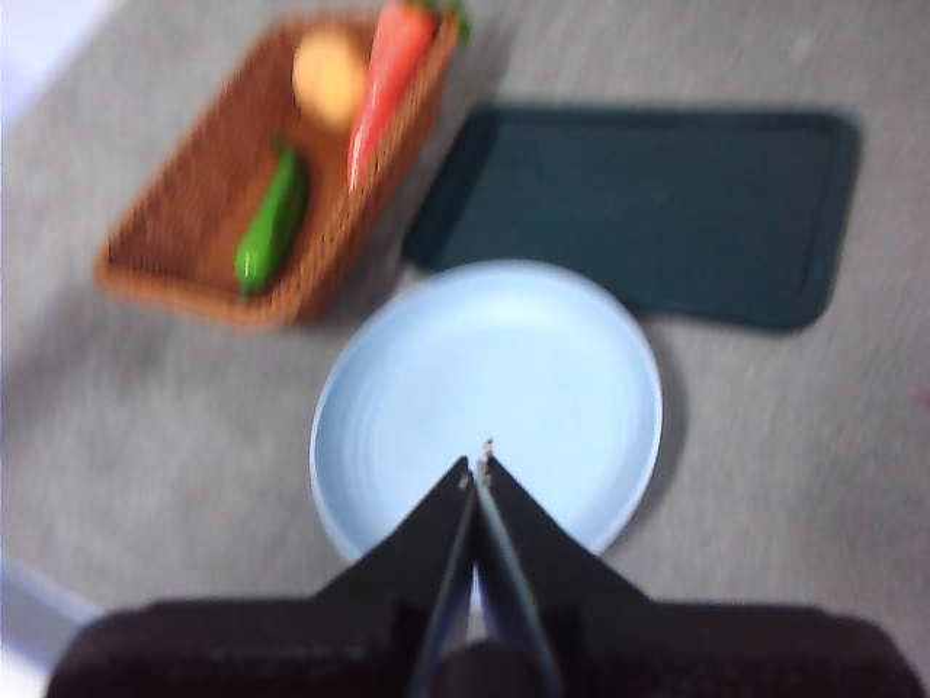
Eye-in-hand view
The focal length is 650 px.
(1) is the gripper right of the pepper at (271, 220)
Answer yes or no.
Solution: Yes.
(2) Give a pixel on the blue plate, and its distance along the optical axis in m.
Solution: (565, 362), 0.382 m
